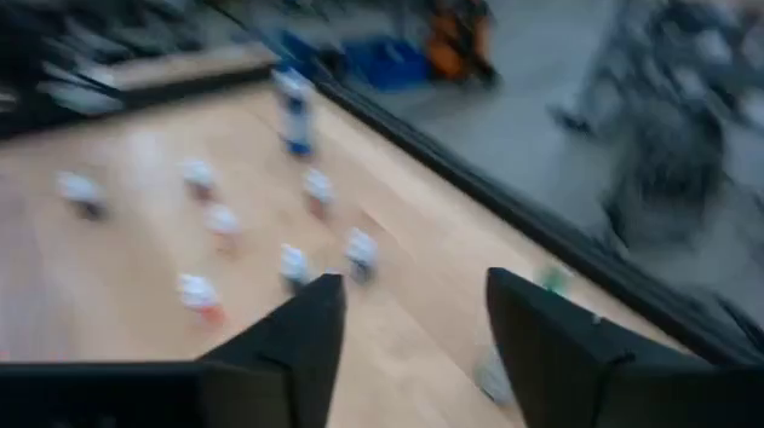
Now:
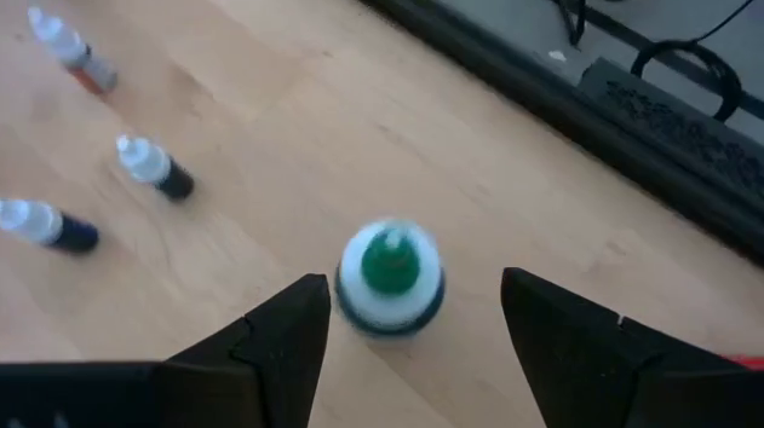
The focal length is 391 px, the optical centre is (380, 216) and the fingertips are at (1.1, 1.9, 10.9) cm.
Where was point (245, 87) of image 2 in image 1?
[406, 231]
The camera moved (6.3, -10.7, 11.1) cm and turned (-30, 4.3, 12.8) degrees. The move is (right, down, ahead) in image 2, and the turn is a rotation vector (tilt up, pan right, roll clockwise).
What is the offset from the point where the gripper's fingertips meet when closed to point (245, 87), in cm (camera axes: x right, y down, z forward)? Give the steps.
In image 1: (406, 231)
Lens distortion: small
Without the rotation = (406, 231) rotated by (30, -4.3, -12.8) degrees = (355, 8)
Parallax in x = 355 - 245 = 110 px
Pixels from centre = 355 - 380 = -25 px
Depth = (focal length * move right - pixels from centre * move ahead) / parallax = (391 * 6.3 - (-25) * 11.1) / 110 = (2463.3 - (-277.5)) / 110 = 2740.8 / 110 = 24.9 cm
Right of the camera = (x - centre x) * depth / focal length = (245 - 380) * 24.9 / 391 = -8.6 cm
Down from the camera = (y - centre y) * depth / focal length = (87 - 216) * 24.9 / 391 = -8.2 cm
From the fingertips = (right, down, depth) - fingertips = (-8.6, -8.2, 24.9) - (1.1, 1.9, 10.9) = (-9.7, -10.1, 14.0) cm
Between the fingers? no
